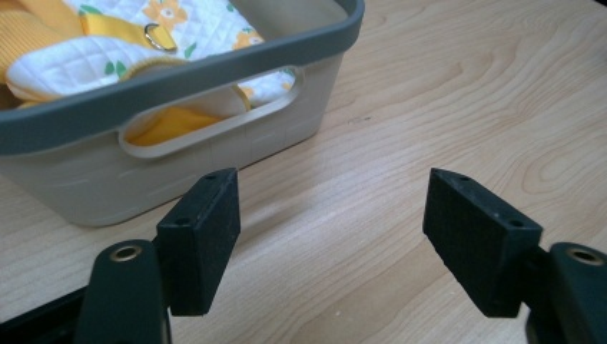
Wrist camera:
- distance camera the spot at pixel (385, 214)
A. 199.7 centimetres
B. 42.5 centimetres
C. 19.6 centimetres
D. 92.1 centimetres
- C.
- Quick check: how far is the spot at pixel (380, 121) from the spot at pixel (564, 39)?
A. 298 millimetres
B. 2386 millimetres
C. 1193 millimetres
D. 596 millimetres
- A.
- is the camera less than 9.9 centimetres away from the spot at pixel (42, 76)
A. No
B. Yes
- A.
